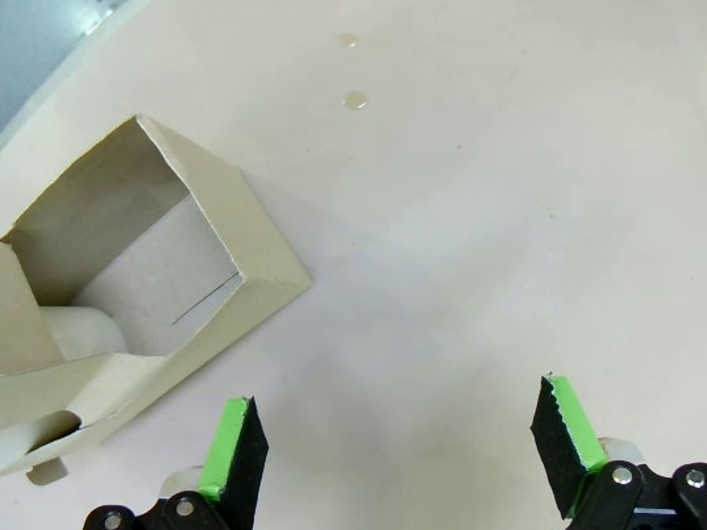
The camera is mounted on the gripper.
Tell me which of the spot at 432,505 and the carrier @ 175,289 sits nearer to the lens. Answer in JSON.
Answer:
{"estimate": "spot at 432,505"}
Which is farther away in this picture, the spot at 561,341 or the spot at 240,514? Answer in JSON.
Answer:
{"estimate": "spot at 561,341"}
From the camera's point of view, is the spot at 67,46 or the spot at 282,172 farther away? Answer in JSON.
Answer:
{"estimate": "spot at 67,46"}
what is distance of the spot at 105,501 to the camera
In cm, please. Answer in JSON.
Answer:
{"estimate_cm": 26.4}
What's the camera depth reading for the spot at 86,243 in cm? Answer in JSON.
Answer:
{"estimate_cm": 23.4}
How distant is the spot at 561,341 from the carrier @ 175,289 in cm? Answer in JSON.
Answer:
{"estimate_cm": 21.5}
